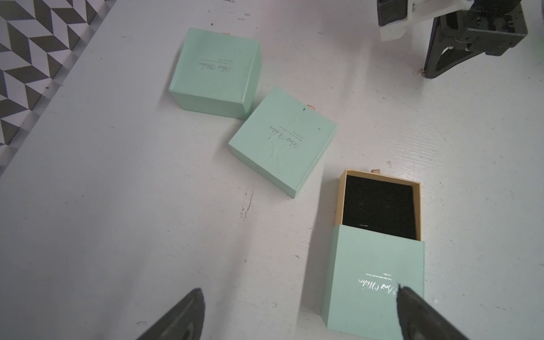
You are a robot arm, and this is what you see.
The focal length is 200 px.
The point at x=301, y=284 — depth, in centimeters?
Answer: 21.3 centimeters
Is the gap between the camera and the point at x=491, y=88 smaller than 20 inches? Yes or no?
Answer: yes
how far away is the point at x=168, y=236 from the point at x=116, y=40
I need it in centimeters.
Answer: 28.2 centimeters
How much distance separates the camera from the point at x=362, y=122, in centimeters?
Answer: 26.4 centimeters
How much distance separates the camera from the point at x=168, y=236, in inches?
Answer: 9.0 inches
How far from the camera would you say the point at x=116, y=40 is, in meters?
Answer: 0.308 meters
